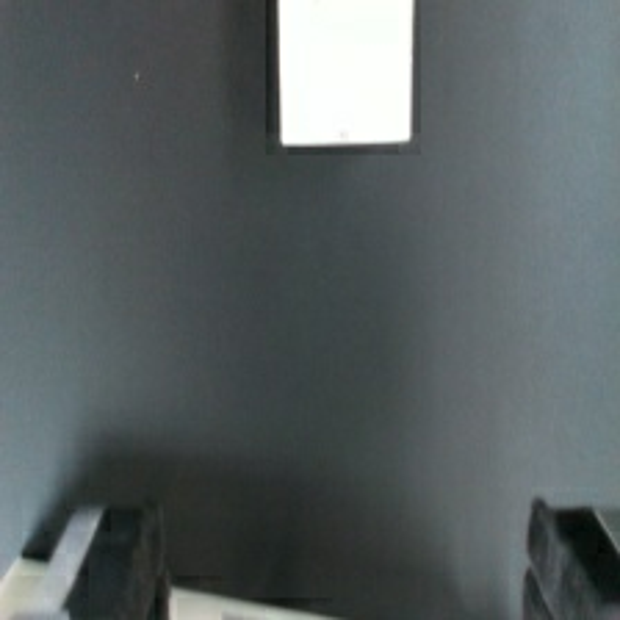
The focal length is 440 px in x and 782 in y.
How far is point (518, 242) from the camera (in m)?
0.14
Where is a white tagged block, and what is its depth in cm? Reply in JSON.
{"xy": [344, 67], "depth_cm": 10.0}
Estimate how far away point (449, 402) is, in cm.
14.2
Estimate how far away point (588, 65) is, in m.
0.13
